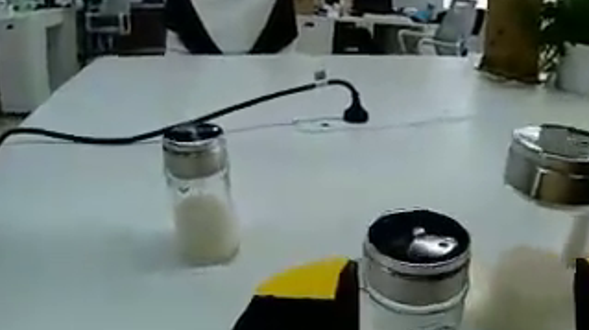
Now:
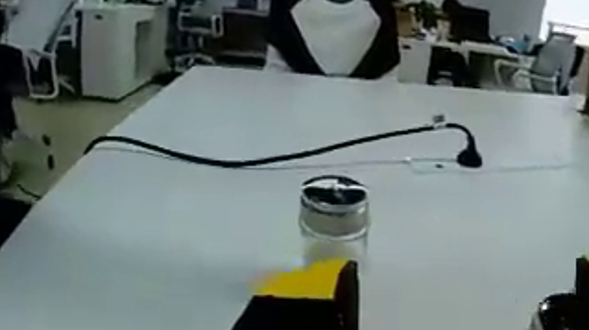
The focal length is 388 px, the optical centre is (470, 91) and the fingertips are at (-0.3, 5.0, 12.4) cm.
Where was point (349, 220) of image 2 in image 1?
[206, 161]
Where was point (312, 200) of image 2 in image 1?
[169, 141]
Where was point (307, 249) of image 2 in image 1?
[174, 198]
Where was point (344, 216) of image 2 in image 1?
[200, 156]
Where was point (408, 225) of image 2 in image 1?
[290, 180]
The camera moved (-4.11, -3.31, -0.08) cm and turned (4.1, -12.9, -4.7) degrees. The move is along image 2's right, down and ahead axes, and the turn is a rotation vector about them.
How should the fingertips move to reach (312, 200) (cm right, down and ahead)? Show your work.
Same point in image 1: (169, 141)
Lens distortion: too large to triangulate
Depth ≈ 21.0 cm
Right of the camera ≈ -9.3 cm
Down from the camera ≈ 6.5 cm
From the fingertips = (right, down, depth) - fingertips = (-9.3, 6.5, 21.0) - (-0.3, 5.0, 12.4) = (-9.0, 1.5, 8.6) cm
If I closed now, would that point be between the fingertips? no
